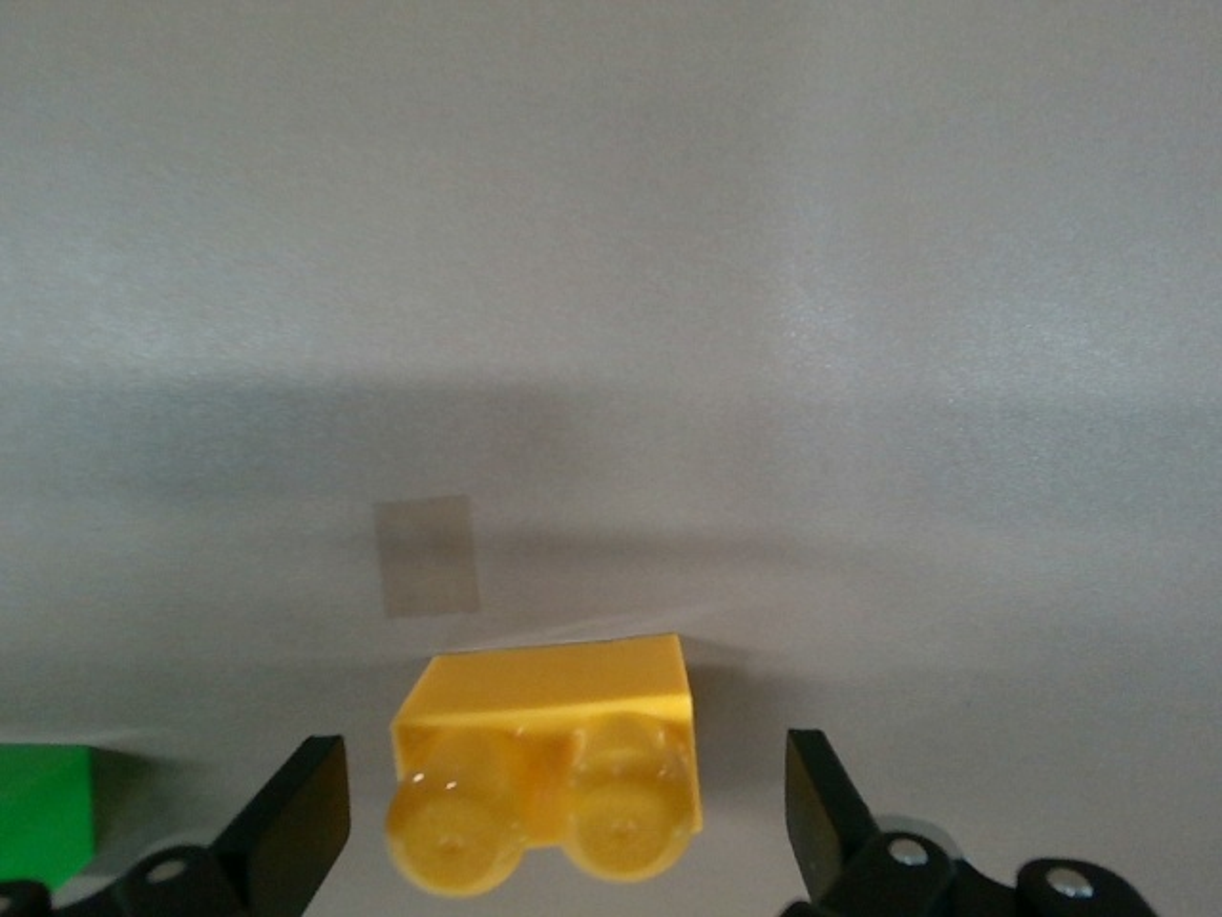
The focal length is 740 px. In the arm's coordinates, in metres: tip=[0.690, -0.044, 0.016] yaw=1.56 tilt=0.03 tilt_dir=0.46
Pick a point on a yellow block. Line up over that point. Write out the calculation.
Yellow block: pixel (548, 767)
Spot straight below the gripper: (570, 746)
Gap right in the picture ≈ -0.004 m
Gap up in the picture ≈ -0.001 m
Picture right, in the arm's axes = (cos(yaw), sin(yaw)) = (cos(1.56), sin(1.56)) = (0.011, 1.000)
Picture up, in the arm's axes = (-sin(yaw), cos(yaw)) = (-1.000, 0.011)
Move = gap right · picture right + gap up · picture up = -0.004 · (0.011, 1.000) + (-0.001) · (-1.000, 0.011) = (0.001, -0.004) m
Goal = tip + move = (0.690, -0.044) + (0.001, -0.004) = (0.691, -0.048) m
Length of the move = √(0.001² + (-0.004)²) = 0.004 m
Lined up already (within 0.02 m)? 0.004 < 0.02, so yes
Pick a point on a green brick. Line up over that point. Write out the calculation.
Green brick: pixel (44, 812)
Spot straight below the gripper: (570, 746)
Gap right in the picture ≈ -0.125 m
Gap up in the picture ≈ -0.018 m
Picture right, in the arm's axes = (cos(yaw), sin(yaw)) = (cos(1.56), sin(1.56)) = (0.011, 1.000)
Picture up, in the arm's axes = (-sin(yaw), cos(yaw)) = (-1.000, 0.011)
Move = gap right · picture right + gap up · picture up = -0.125 · (0.011, 1.000) + (-0.018) · (-1.000, 0.011) = (0.017, -0.125) m
Goal = tip + move = (0.690, -0.044) + (0.017, -0.125) = (0.707, -0.169) m
Length of the move = √(0.017² + (-0.125)²) = 0.126 m
Lined up already (within 0.02 m)? 0.126 ≥ 0.02, so no
